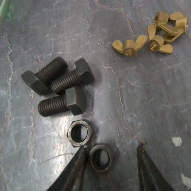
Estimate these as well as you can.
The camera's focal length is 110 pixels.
finger-to-wing nuts seen at x=129, y=45 gap ... 11 cm
